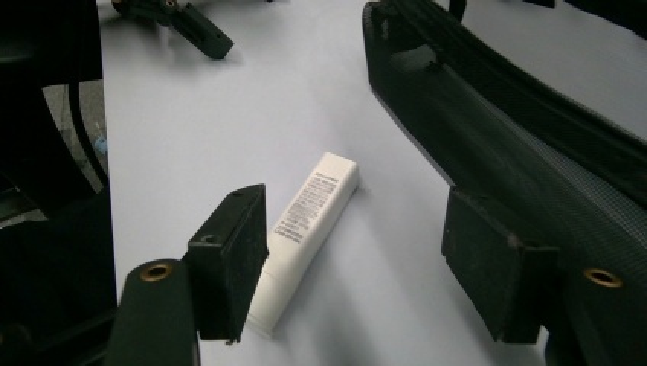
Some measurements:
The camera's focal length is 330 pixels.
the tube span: 8.7cm.
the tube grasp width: 2.2cm.
